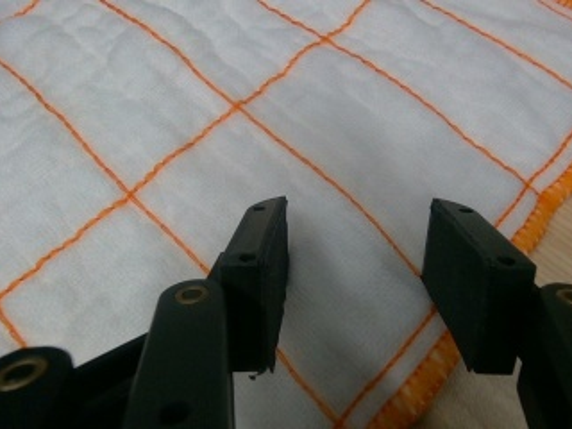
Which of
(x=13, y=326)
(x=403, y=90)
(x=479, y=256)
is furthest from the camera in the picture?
(x=403, y=90)

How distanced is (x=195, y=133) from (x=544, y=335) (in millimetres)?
112

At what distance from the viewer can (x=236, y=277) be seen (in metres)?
0.069

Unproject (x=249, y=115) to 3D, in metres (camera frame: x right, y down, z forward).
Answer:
(-0.012, -0.034, 0.134)

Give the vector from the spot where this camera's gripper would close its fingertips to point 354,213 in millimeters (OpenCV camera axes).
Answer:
(2, -7, 6)

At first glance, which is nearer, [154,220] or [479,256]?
[479,256]

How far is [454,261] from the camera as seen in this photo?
0.252 ft

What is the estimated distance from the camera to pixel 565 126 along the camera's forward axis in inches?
4.93

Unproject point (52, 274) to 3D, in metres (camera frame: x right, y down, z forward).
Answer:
(-0.066, 0.017, 0.115)

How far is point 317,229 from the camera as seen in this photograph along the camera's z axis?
0.116 meters

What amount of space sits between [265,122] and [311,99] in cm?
1.9

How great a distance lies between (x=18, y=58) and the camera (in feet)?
0.498

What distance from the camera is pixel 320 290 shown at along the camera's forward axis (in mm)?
109

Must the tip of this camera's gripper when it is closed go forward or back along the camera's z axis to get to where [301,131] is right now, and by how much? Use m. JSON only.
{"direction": "forward", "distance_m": 0.019}

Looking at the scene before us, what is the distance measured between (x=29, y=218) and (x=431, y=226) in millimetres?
116

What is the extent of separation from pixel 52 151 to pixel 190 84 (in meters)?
0.050

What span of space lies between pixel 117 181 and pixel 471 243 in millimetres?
105

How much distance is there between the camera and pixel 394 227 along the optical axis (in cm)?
11.4

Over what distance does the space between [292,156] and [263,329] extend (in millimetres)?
69

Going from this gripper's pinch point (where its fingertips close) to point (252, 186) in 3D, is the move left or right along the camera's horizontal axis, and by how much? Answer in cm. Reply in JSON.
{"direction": "left", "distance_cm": 2.9}

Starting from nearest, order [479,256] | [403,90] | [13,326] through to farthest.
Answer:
[479,256]
[13,326]
[403,90]

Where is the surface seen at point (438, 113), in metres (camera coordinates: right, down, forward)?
(0.053, -0.035, 0.131)

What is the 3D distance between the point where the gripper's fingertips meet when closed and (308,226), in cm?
1.3

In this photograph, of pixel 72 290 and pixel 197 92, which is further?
pixel 197 92

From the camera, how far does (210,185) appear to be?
0.406ft

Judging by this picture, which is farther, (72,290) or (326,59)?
(326,59)

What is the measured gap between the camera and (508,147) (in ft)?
0.404
